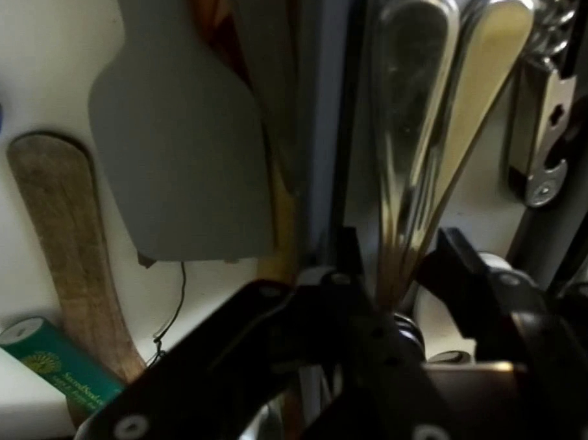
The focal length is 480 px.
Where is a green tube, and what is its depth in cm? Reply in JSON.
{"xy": [30, 340], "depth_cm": 20.8}
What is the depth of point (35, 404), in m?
0.263
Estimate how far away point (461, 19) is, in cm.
14.2
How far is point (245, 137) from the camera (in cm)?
15.8
